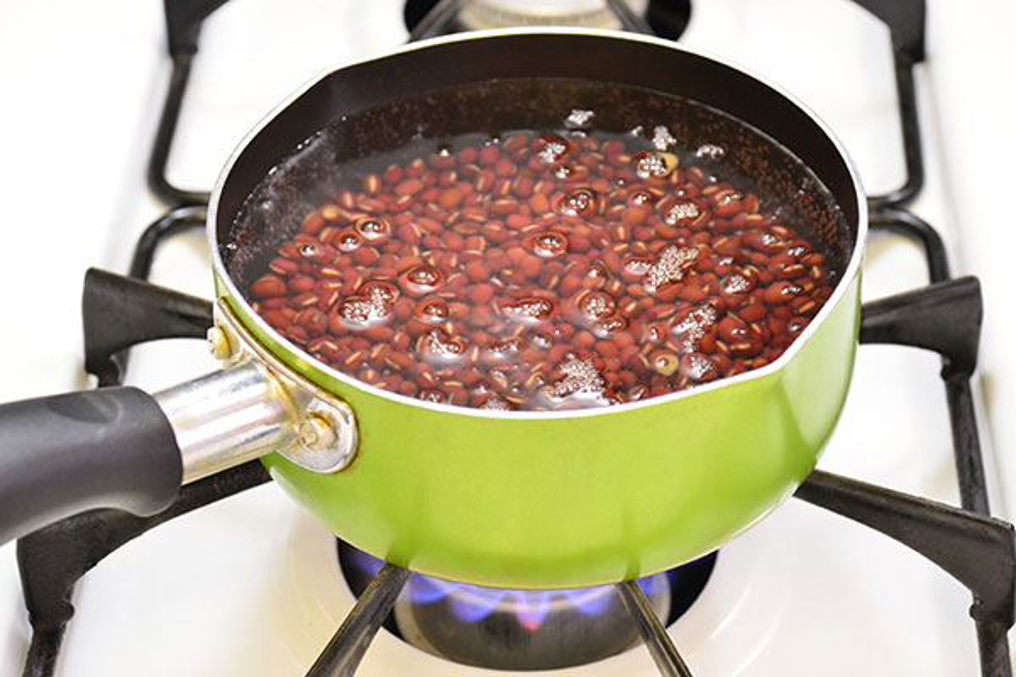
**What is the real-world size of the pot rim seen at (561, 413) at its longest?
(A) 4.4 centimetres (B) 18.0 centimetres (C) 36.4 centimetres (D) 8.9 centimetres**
B

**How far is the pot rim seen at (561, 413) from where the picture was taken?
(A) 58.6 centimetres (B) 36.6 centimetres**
A

